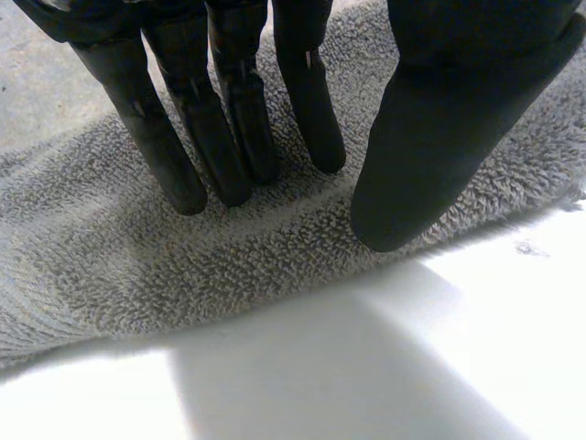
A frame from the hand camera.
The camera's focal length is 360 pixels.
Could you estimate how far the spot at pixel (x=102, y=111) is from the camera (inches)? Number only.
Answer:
24.5
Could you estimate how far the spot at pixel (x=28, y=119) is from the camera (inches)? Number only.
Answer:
22.7
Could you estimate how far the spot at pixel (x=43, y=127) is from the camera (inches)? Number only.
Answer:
23.2
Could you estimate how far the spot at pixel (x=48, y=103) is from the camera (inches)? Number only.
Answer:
22.9
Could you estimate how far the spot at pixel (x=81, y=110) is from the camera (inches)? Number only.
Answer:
23.9
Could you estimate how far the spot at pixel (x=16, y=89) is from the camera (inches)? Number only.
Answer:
21.9
